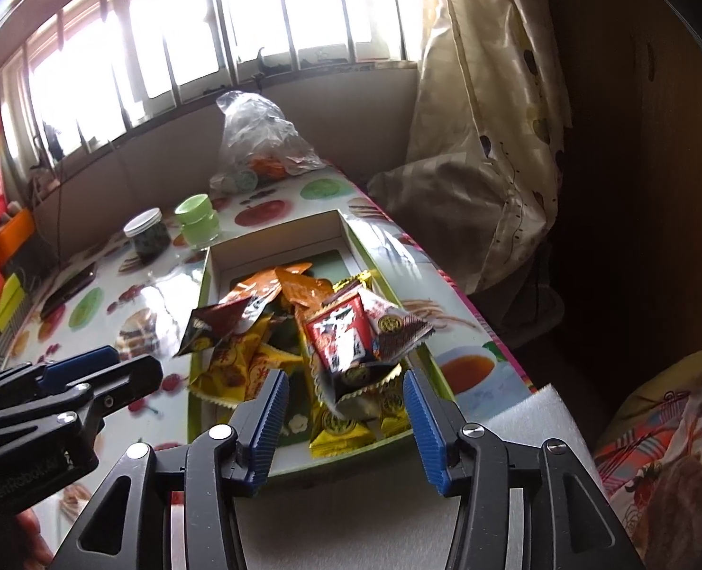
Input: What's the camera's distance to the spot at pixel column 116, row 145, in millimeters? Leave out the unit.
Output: 468
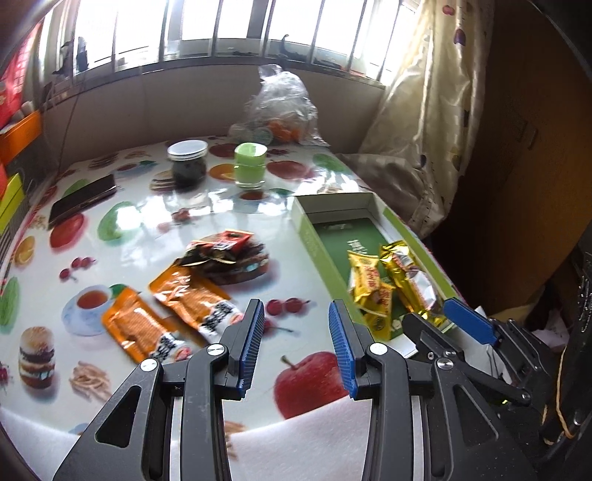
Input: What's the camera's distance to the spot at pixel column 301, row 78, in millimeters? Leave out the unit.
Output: 530
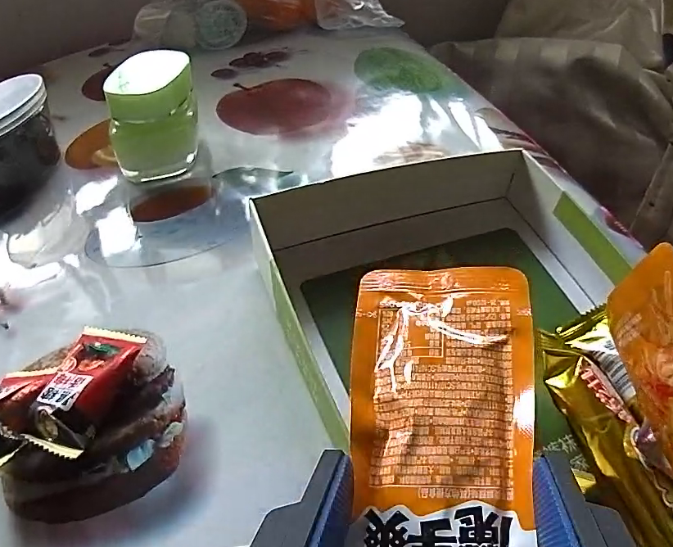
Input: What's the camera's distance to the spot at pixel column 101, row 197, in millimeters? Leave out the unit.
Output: 280
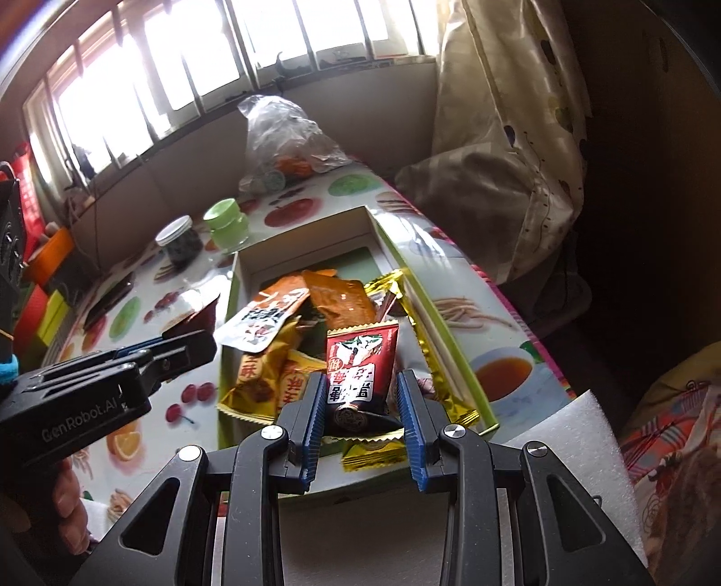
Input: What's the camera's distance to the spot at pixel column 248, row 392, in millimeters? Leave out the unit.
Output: 151
